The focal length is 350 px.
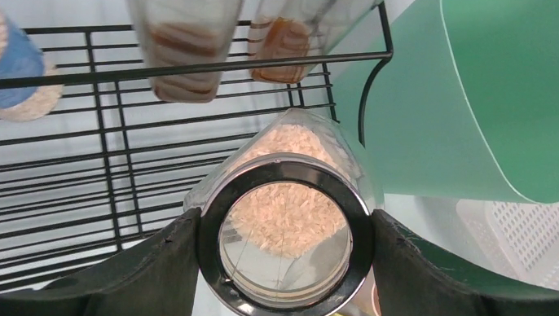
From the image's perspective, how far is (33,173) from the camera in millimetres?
398

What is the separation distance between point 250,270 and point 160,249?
0.166 feet

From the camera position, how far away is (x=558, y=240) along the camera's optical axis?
57.7cm

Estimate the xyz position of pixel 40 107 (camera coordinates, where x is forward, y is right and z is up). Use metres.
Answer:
(0.268, -0.178, 0.037)

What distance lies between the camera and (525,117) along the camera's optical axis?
15.52 inches

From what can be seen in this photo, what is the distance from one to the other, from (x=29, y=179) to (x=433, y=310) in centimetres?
44.8

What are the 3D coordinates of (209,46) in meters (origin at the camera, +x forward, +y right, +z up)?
(0.210, -0.041, 0.065)

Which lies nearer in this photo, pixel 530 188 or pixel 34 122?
pixel 530 188

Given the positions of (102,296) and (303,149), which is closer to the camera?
(102,296)

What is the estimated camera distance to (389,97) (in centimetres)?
33.3

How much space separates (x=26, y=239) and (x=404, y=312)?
43.3 cm

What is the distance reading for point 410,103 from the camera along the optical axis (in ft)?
0.998

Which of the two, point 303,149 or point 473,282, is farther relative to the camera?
point 303,149

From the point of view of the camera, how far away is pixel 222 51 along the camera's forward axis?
220 mm

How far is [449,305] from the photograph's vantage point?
6.6 centimetres

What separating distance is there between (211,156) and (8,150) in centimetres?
21.9

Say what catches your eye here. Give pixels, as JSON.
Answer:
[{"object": "glass grain jar", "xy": [284, 219]}]

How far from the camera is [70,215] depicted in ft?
1.322
